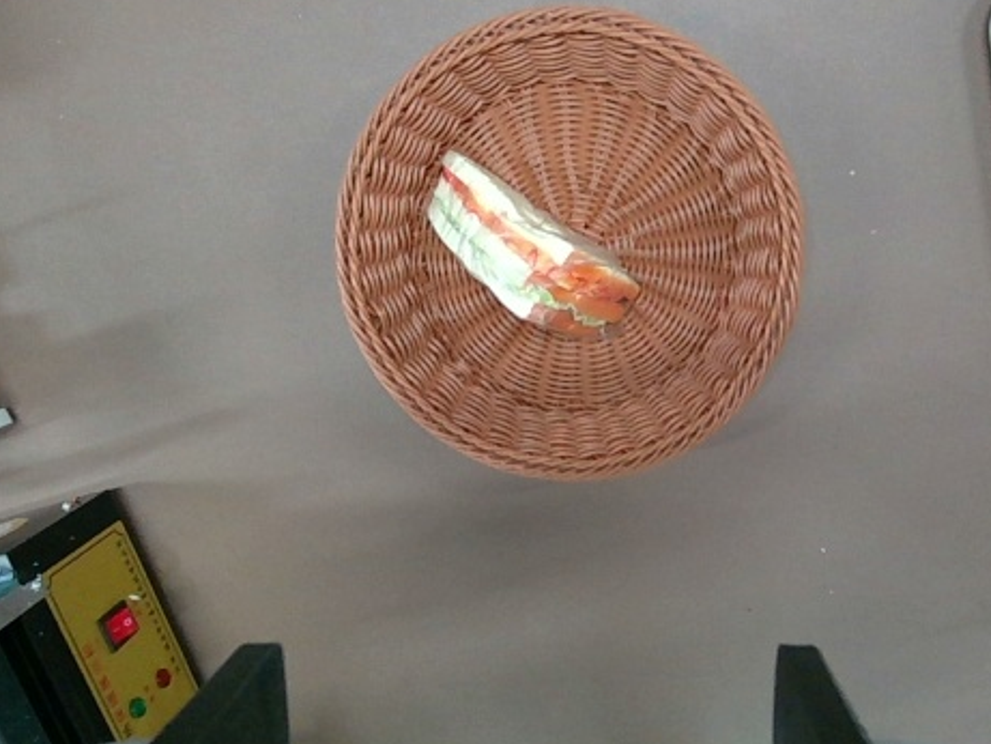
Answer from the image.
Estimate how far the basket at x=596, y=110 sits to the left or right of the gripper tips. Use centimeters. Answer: 1.3 centimeters to the right
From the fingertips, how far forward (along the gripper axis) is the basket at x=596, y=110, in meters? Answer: 0.411 meters
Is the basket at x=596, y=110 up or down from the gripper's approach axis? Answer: up
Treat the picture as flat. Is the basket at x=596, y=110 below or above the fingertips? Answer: above
